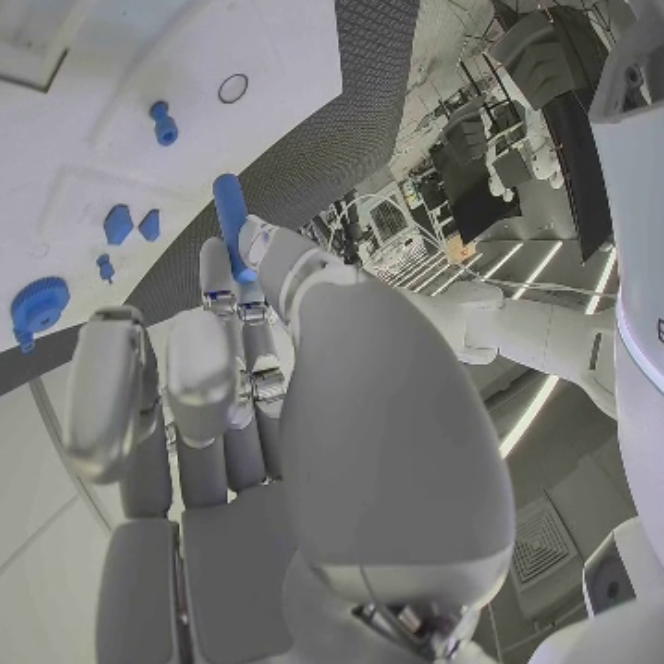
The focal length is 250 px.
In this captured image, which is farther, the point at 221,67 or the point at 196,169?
the point at 196,169

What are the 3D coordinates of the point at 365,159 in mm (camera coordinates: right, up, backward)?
(66, 258, -424)

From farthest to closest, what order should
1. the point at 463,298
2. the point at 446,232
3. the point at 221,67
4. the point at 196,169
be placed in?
the point at 446,232, the point at 463,298, the point at 196,169, the point at 221,67

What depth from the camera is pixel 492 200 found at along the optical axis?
2.078m

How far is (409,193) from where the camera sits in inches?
108.94

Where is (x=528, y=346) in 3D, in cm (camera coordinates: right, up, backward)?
(31.2, -1.9, -32.8)

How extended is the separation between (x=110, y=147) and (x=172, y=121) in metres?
0.044

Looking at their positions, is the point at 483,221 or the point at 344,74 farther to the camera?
the point at 483,221

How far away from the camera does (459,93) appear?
1.558m

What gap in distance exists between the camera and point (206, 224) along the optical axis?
0.926 ft

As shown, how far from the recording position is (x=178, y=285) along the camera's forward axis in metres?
0.392

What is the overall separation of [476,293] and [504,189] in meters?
2.256

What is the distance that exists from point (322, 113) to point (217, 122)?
12.8cm

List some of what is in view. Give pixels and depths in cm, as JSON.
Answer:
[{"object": "short blue peg", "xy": [161, 121], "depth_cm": 10.0}]

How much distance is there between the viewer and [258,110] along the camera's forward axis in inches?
6.37

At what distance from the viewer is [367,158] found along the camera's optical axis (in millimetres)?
421

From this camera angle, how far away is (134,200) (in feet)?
0.483

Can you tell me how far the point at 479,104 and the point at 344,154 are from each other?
1.713 metres
